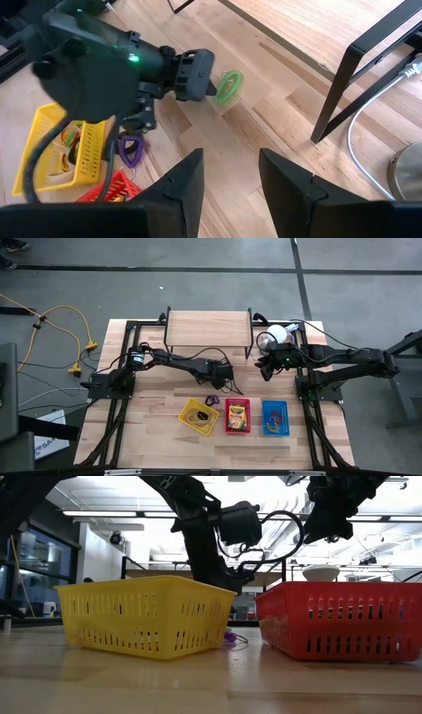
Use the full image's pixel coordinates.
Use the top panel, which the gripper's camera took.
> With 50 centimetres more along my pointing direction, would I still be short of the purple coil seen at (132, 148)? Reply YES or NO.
NO.
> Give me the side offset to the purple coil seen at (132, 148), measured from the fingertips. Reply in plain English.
For the purple coil seen at (132, 148): 14.8 centimetres to the left.
